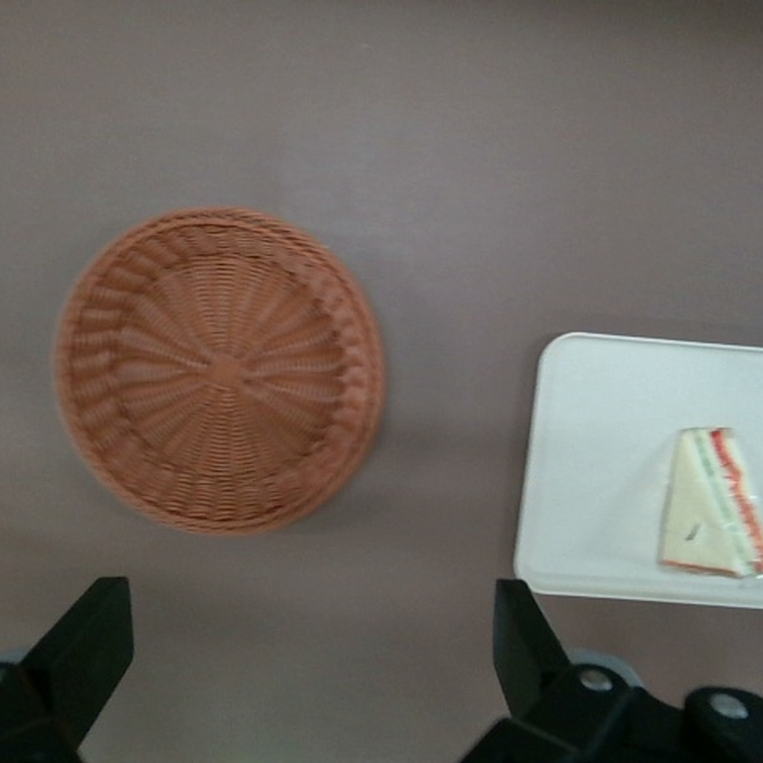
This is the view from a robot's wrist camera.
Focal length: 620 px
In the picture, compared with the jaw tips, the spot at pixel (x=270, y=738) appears lower.
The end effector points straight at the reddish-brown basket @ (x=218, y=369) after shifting 12.2 centimeters left and 0.1 centimeters up.
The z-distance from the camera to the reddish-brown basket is 58.3 centimeters.
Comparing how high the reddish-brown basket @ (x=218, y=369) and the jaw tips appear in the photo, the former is higher.
